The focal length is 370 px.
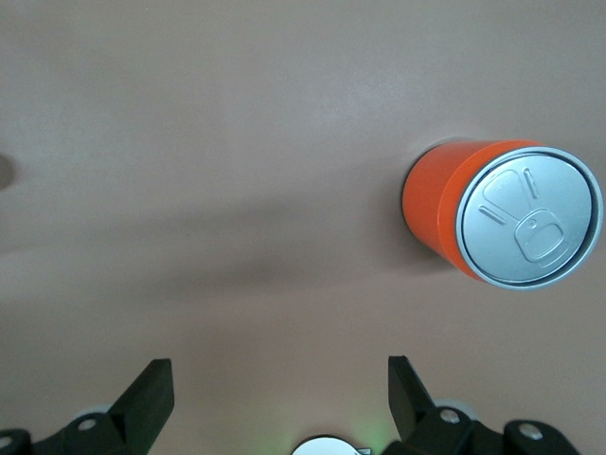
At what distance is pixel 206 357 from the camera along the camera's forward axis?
0.670 m

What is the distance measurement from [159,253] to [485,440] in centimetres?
60.5

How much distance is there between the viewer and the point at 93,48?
0.553m

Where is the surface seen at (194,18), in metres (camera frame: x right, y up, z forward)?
(-0.166, 0.315, 0.543)

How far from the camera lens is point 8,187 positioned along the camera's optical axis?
59.9 centimetres

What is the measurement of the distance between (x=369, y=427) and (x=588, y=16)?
30.58 inches

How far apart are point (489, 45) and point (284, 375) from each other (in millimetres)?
647

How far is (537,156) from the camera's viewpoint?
38.5 centimetres

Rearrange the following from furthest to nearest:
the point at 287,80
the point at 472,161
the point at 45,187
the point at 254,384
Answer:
the point at 254,384
the point at 45,187
the point at 287,80
the point at 472,161

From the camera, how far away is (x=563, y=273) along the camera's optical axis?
41.6cm

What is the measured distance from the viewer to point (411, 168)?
592mm

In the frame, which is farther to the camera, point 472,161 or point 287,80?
point 287,80

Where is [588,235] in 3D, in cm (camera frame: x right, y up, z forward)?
(32.0, -0.7, 41.0)

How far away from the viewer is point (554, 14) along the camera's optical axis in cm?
54.0

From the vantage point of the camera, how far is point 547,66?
55.6 centimetres

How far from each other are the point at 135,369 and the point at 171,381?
596 mm

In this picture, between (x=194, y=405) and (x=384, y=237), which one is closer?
(x=384, y=237)

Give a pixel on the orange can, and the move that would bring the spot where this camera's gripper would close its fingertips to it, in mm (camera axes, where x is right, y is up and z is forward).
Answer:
(501,213), offset (226, 76, 236)
